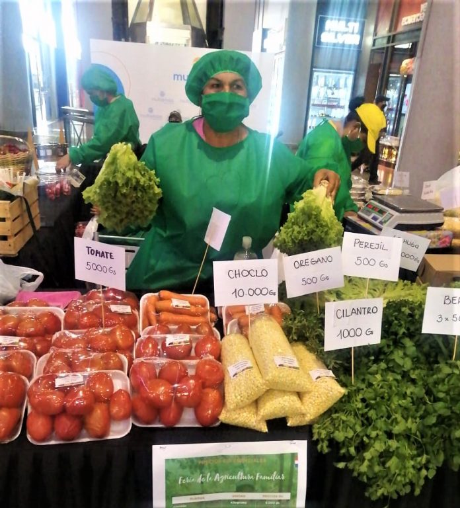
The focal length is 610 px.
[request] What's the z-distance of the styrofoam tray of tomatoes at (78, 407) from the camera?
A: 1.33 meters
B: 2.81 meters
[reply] A: 1.33 meters
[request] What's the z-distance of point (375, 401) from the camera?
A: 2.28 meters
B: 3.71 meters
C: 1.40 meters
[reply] C: 1.40 meters
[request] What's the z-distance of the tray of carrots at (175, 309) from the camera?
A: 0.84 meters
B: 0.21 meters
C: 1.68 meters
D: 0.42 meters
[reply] C: 1.68 meters
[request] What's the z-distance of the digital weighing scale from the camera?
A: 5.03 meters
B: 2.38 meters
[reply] B: 2.38 meters
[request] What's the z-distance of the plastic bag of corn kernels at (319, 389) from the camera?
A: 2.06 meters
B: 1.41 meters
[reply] B: 1.41 meters
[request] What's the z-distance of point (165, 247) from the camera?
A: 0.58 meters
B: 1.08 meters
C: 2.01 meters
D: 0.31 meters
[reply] C: 2.01 meters
